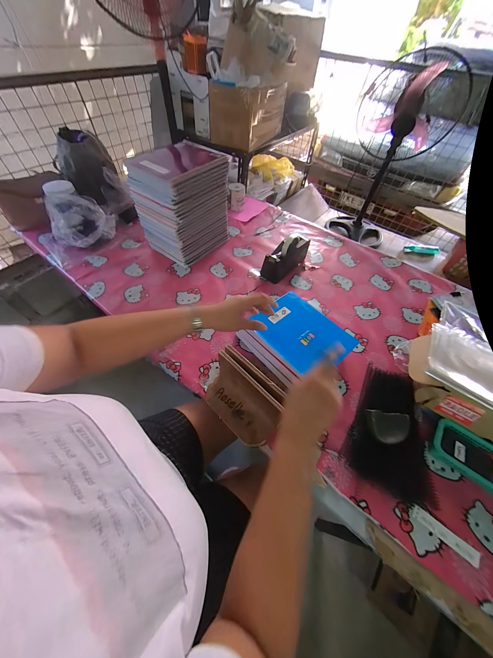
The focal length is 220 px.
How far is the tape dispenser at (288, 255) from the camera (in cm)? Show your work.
Edges: (261, 279), (307, 238)
Physical size ≈ 22.7 cm
Size in the image = √((307 − 261)² + (279 − 238)²) = 62 px
Depth = focal length × physical size ÷ size in the image = 220 × 22.7 ÷ 62 = 80.5 cm
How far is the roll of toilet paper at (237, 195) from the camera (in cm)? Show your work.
Edges: (236, 182), (238, 211)
Physical size ≈ 13.9 cm
Size in the image = √((238 − 236)² + (211 − 182)²) = 29 px
Depth = focal length × physical size ÷ size in the image = 220 × 13.9 ÷ 29 = 105.4 cm
